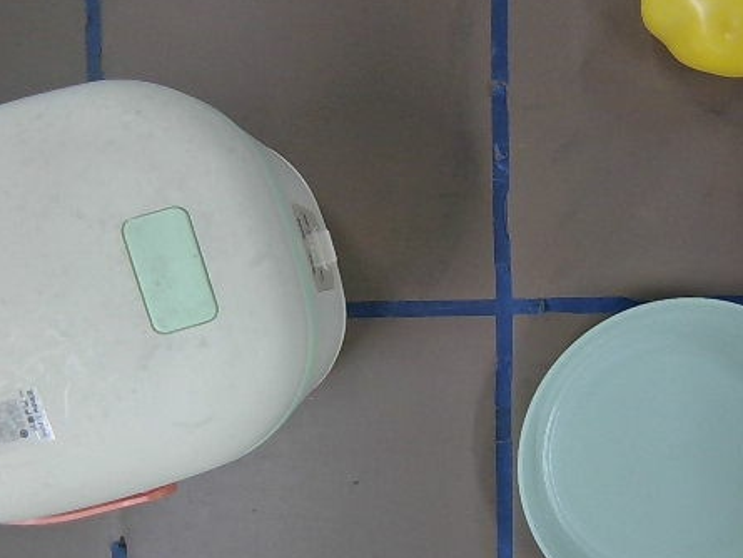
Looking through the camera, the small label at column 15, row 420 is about 300 millimetres away.
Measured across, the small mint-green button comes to 26 millimetres.
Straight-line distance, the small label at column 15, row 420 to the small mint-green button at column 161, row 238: 92 millimetres.
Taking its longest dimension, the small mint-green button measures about 45 millimetres.
